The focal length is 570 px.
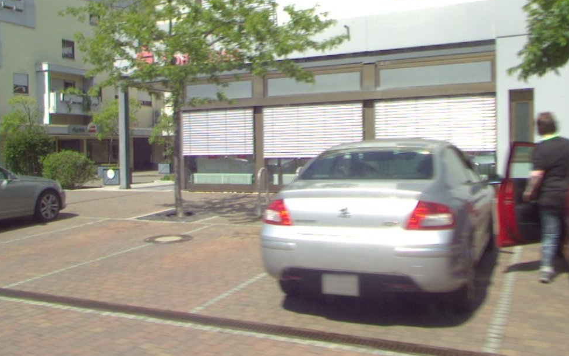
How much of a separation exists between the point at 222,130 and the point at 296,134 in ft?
7.57

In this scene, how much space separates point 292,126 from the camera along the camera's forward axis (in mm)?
15430

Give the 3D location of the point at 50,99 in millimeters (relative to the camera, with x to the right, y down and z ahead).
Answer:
(-15209, -4902, 35948)

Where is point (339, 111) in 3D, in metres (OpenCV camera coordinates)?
(1.39, -1.66, 14.90)

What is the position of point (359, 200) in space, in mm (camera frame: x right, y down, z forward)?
(594, 168, 4687)

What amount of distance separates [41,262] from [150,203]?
6.53 meters

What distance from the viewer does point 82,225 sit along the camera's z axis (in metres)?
10.6

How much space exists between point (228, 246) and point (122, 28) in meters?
4.41

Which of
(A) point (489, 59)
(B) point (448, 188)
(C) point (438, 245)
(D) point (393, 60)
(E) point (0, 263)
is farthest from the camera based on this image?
(D) point (393, 60)

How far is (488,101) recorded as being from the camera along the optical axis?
13.5 m

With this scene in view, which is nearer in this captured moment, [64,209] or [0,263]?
[0,263]

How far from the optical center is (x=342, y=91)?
49.2 ft

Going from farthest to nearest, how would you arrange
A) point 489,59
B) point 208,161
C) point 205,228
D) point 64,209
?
point 208,161
point 489,59
point 64,209
point 205,228

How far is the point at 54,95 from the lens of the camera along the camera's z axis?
35.7 meters

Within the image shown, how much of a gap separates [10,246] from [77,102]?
99.7ft

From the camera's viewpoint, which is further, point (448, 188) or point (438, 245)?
point (448, 188)

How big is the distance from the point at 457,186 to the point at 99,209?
9.94 metres

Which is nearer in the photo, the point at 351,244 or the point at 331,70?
the point at 351,244

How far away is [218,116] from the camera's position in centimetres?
1638

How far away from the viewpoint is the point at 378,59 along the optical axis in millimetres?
14508

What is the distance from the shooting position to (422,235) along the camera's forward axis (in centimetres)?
446

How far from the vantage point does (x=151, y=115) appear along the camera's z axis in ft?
155

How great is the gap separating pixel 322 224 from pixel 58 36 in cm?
3775
